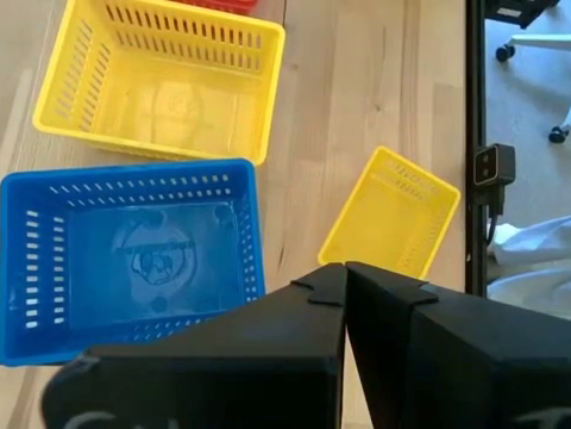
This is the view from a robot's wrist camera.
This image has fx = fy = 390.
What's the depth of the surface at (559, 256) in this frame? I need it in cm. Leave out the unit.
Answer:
94.9
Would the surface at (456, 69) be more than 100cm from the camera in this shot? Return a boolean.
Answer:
false
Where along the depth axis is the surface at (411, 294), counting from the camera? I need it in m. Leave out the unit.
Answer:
0.068
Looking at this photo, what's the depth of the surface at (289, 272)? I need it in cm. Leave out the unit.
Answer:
45.6
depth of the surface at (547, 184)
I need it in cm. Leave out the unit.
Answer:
137.3
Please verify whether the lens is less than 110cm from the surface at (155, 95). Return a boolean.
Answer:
true
